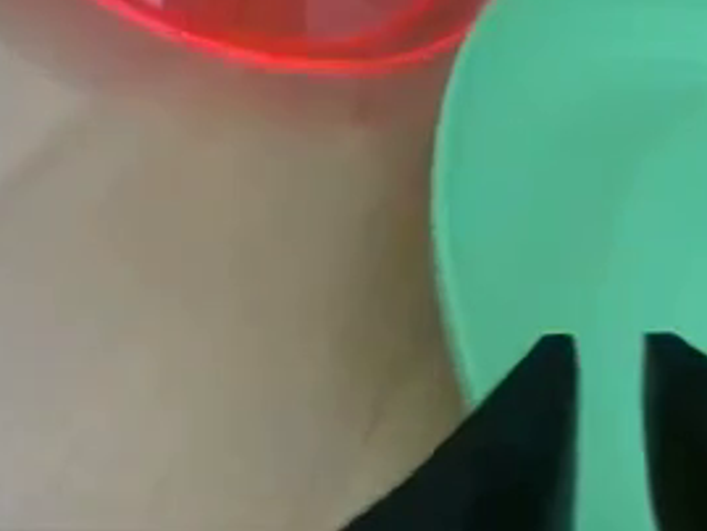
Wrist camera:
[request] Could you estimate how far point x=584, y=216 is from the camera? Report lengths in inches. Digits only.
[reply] 9.0
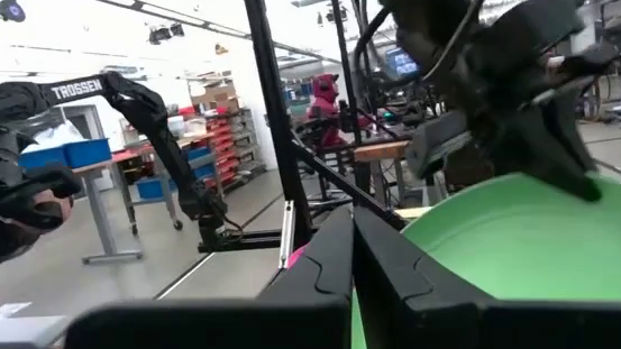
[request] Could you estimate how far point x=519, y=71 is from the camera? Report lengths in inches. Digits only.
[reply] 10.4
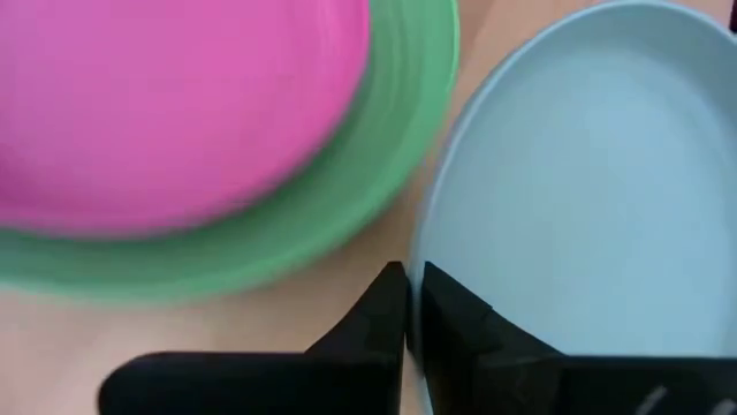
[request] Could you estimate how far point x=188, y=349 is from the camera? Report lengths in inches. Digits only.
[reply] 6.2
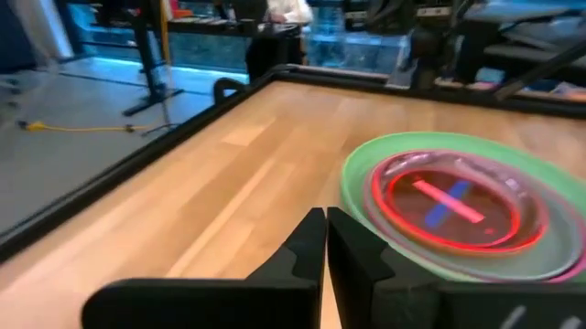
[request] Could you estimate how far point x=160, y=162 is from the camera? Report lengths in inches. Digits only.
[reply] 16.7
